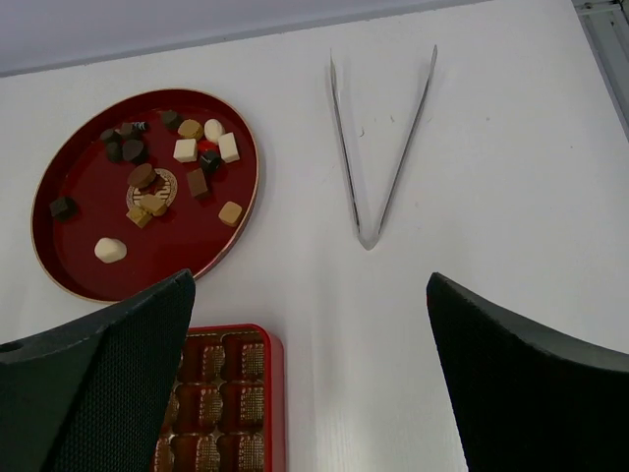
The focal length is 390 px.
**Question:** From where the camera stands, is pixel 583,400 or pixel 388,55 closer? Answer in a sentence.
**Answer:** Comparing how far pixel 583,400 and pixel 388,55 are from the camera, the nearer is pixel 583,400.

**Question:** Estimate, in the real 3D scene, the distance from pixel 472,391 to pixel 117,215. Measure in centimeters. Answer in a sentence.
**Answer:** The real-world distance between pixel 472,391 and pixel 117,215 is approximately 48.8cm.

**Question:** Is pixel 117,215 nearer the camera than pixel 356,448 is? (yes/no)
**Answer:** no

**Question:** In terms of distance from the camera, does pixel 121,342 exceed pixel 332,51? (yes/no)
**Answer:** no

